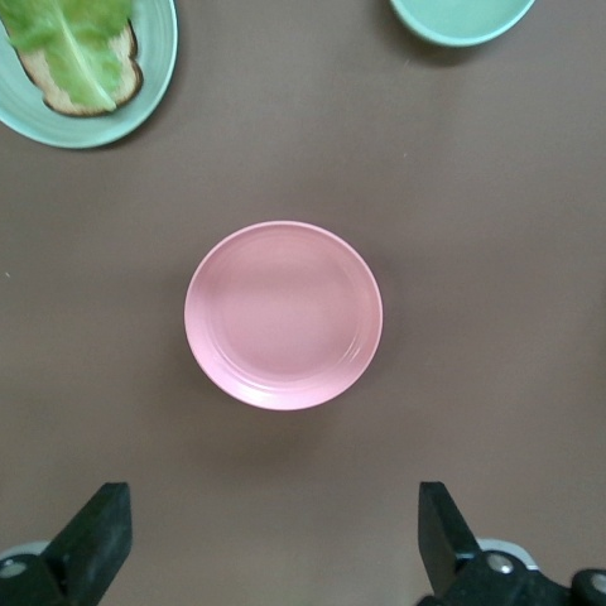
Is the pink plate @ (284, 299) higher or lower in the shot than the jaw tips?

The pink plate @ (284, 299) is higher in the shot.

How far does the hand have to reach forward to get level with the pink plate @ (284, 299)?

35.1 centimeters ahead.

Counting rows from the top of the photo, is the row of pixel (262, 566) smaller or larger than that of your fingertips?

The row number is larger for pixel (262, 566).

